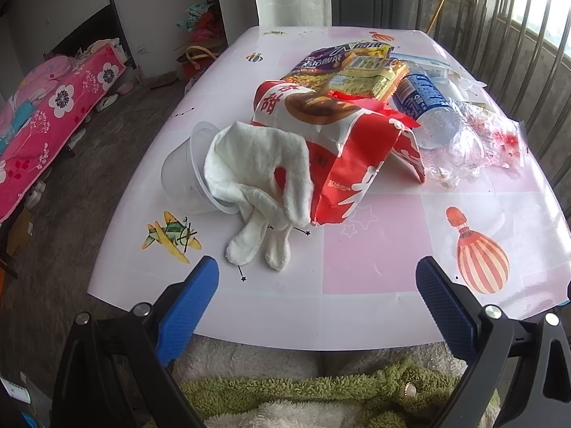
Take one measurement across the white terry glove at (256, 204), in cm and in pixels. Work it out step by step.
Actual size ≈ 10.6 cm
Edges: (252, 259), (262, 126)
Size in the image = √((262 − 252)² + (259 − 126)²) = 133 px
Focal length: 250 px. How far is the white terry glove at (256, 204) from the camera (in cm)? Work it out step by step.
Depth = focal length × actual size / size in the image = 250 × 10.6 / 133 = 19.9 cm
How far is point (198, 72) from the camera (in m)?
1.12
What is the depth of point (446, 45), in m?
1.30
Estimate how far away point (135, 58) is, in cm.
146.3
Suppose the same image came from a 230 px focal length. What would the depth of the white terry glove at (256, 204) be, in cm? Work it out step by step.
Depth = focal length × actual size / size in the image = 230 × 10.6 / 133 = 18.3 cm
